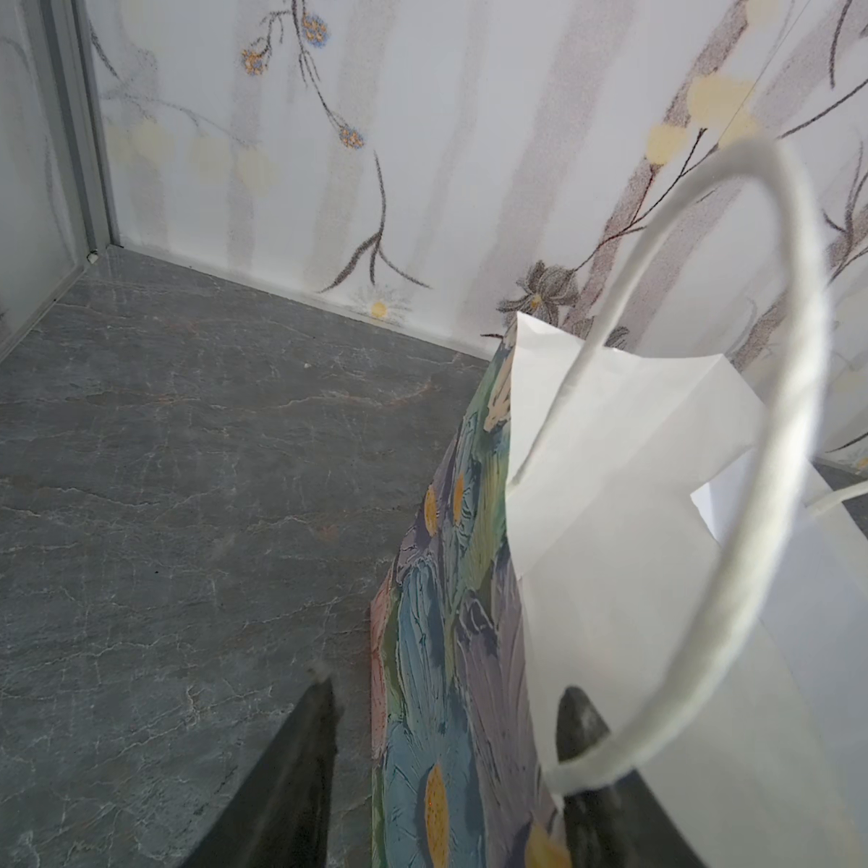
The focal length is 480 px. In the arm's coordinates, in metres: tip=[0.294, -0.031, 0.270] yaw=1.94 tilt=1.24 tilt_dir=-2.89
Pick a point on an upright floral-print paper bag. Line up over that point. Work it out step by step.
Upright floral-print paper bag: at (436, 639)
Spot straight below the gripper: (282, 847)
Offset right in the image ≈ 0.021 m
Offset up in the image ≈ 0.039 m
Image right, in the arm's axes = (cos(yaw), sin(yaw)) = (cos(1.94), sin(1.94)) = (-0.361, 0.933)
Image up, in the arm's axes = (-sin(yaw), cos(yaw)) = (-0.933, -0.361)
Move = offset right × image right + offset up × image up = 0.021 × (-0.361, 0.933) + 0.039 × (-0.933, -0.361) = (-0.044, 0.006) m
New position = tip + move = (0.294, -0.031) + (-0.044, 0.006) = (0.250, -0.025) m
Length of the move = √((-0.044)² + 0.006²) = 0.044 m
Lined up before moving (within 0.02 m)? 0.044 ≥ 0.02, so no
